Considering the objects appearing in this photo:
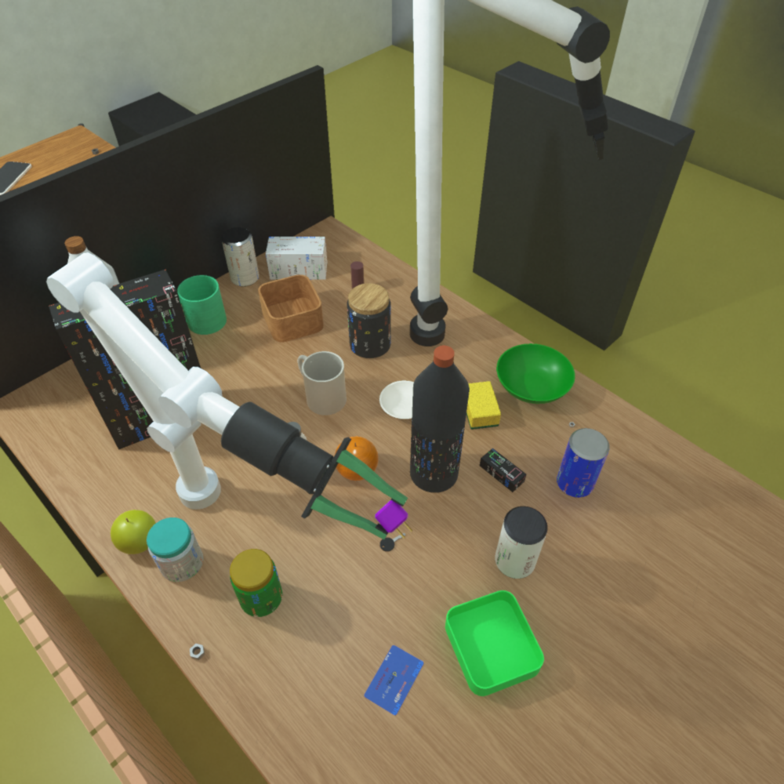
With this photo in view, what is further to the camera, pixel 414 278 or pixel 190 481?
pixel 414 278

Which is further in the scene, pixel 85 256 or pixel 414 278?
pixel 414 278

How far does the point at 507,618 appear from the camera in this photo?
1047 millimetres

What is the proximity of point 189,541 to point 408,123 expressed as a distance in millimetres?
2976

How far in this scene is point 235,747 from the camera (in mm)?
1588

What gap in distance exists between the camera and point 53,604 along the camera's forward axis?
1.295 metres

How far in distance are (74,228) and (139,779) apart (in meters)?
0.943

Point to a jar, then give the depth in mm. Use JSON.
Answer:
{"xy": [255, 582], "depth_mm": 977}

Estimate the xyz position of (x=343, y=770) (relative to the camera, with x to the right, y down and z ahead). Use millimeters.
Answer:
(-66, 510, 913)

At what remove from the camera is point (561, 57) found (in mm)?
3412

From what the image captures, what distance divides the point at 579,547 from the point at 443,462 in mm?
268

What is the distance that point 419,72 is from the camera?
1.008 meters

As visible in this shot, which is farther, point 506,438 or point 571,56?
point 506,438

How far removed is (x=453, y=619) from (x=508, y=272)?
5.763 feet

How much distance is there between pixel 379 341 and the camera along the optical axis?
1.375m

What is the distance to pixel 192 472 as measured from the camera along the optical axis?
1.116 m

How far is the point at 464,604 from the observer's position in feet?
3.384

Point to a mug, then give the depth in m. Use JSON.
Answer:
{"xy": [204, 310], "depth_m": 1.409}

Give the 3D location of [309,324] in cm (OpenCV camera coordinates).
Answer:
(-17.5, -14.4, 143.5)
